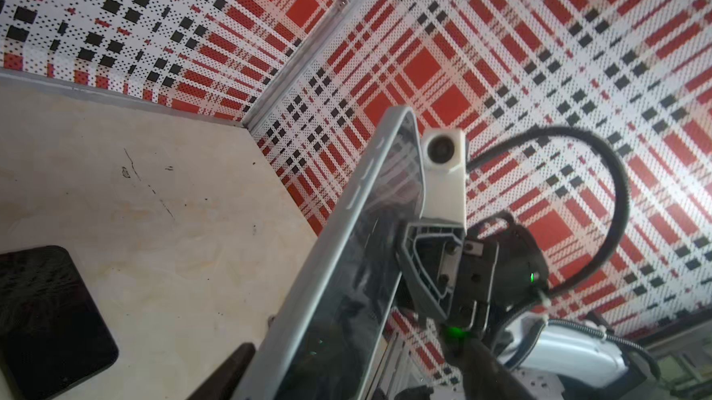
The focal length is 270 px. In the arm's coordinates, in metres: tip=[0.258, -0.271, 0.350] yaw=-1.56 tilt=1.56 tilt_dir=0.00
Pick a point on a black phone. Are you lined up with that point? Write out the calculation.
Black phone: at (53, 345)
Where the gripper would land if it went straight down: below the image
Gap right in the image ~ -0.111 m
Gap up in the image ~ 0.122 m
Image right, in the arm's axes = (cos(yaw), sin(yaw)) = (cos(-1.56), sin(-1.56)) = (0.011, -1.000)
Image up, in the arm's axes = (-sin(yaw), cos(yaw)) = (1.000, 0.011)
Move = gap right * image right + gap up * image up = -0.111 * (0.011, -1.000) + 0.122 * (1.000, 0.011) = (0.121, 0.112) m
New position = tip + move = (0.258, -0.271) + (0.121, 0.112) = (0.379, -0.159) m
Length of the move = sqrt(0.121**2 + 0.112**2) = 0.165 m
Lined up (within 0.02 m)? 0.165 >= 0.02, so no
